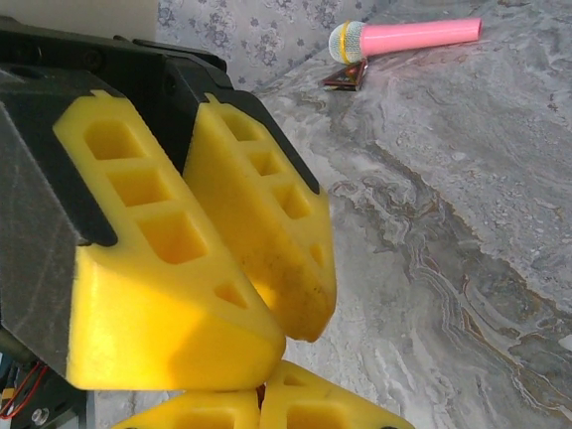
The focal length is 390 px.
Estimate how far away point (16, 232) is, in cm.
7.3
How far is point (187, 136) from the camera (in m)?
0.10
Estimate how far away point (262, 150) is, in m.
0.10
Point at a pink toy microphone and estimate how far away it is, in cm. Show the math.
Location: (403, 38)
Opposite edges: (329, 46), (480, 18)
Span in the image = sqrt((480 - 329)^2 + (46 - 18)^2) = 154 px
Real span: about 17.3 cm
Depth = focal length * real span / span in the image = 390 * 17.3 / 154 = 43.8 cm
